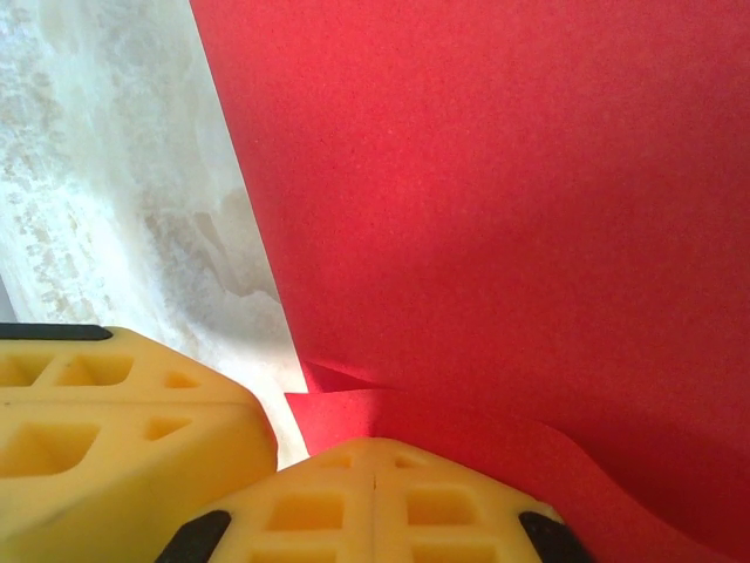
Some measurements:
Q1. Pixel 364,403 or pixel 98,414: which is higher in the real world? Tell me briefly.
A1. It's pixel 98,414.

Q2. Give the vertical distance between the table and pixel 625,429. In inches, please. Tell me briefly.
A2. Its height is 0.0 in.

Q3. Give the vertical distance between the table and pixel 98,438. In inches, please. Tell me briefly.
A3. It's 1.7 in up.

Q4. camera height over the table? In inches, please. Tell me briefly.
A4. The camera is at 2.0 in.

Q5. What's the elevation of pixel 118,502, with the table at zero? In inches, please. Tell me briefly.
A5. Its height is 1.7 in.

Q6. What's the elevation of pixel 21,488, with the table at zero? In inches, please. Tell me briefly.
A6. Its height is 2.0 in.

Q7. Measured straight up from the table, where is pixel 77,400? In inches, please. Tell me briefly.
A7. It's 1.7 in up.

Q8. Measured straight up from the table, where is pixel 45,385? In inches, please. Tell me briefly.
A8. Its height is 1.8 in.

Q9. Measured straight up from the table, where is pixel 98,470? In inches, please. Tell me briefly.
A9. It's 1.8 in up.

